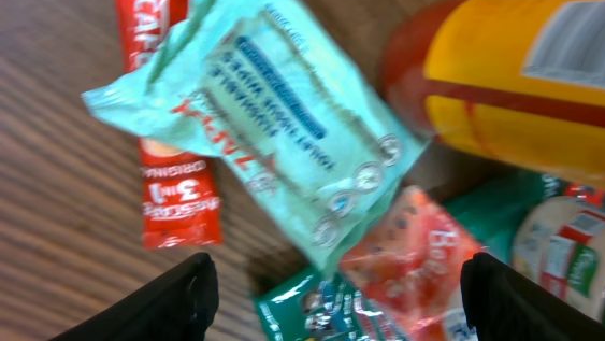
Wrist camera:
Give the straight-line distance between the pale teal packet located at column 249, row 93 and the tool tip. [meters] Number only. 0.066
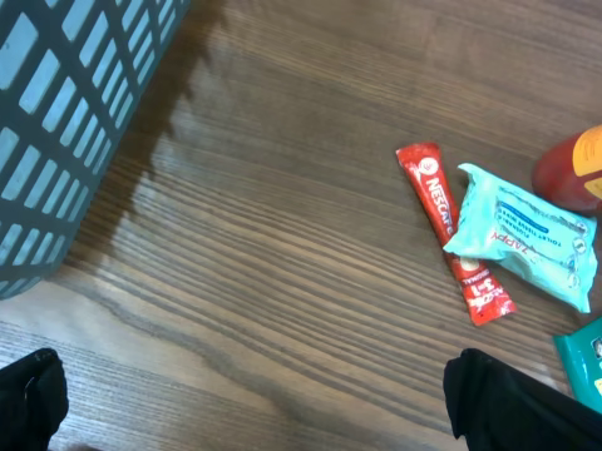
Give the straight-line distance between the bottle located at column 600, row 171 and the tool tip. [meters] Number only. 0.313
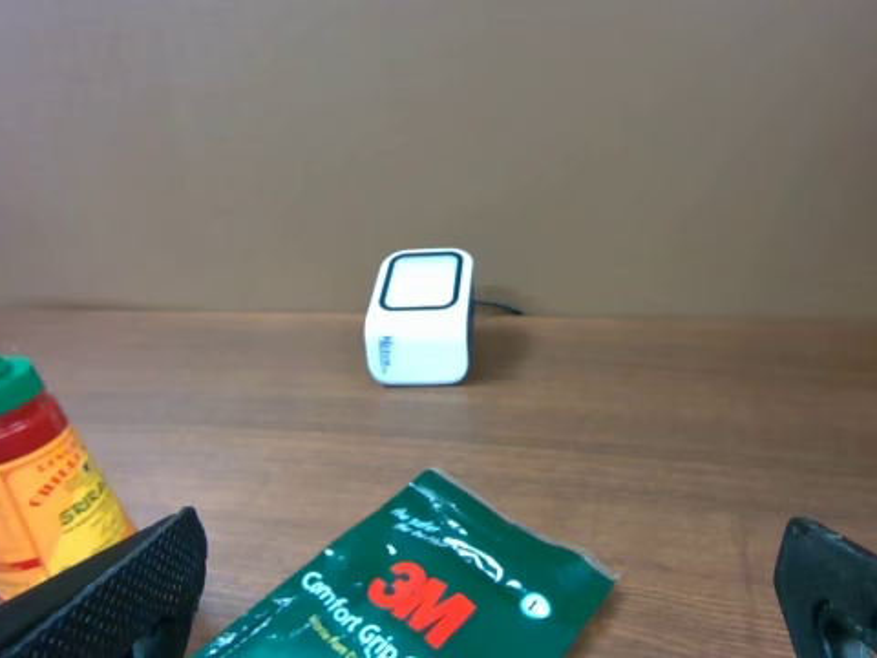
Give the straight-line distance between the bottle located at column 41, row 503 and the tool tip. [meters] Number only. 0.257
